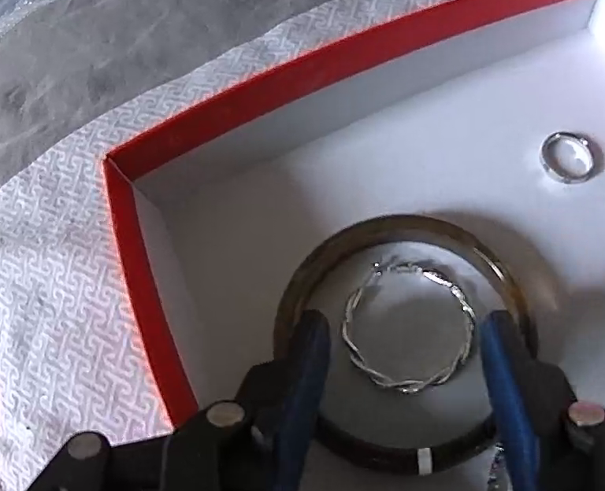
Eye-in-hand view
- distance from camera to the point at x=367, y=352: 136 mm.
- distance from camera to the point at x=410, y=265: 143 mm.
- the point at x=459, y=226 distance from the point at x=254, y=279: 67 mm.
- depth of the point at x=459, y=226: 146 mm.
- depth to the point at x=329, y=468: 124 mm.
- the point at x=155, y=142 camera distance: 142 mm.
- the point at x=557, y=141 distance from the point at x=329, y=468: 133 mm.
- distance between the point at x=410, y=265 and the point at x=367, y=352: 30 mm.
